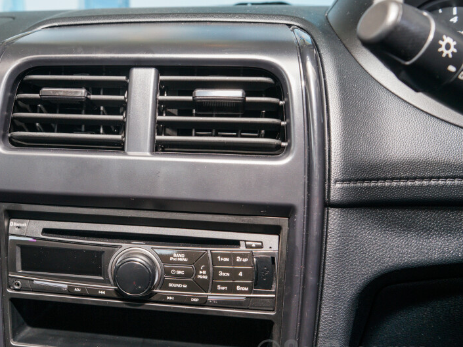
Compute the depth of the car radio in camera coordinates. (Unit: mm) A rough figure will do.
approximately 358 mm
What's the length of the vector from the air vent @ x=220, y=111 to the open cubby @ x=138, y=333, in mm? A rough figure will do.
approximately 171 mm
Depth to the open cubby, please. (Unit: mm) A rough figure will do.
approximately 409 mm
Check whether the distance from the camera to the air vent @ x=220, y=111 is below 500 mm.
yes
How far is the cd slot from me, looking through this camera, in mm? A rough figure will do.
approximately 373 mm
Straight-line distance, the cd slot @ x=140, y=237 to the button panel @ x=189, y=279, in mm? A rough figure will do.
approximately 42 mm
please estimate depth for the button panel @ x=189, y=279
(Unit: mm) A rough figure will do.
approximately 365 mm
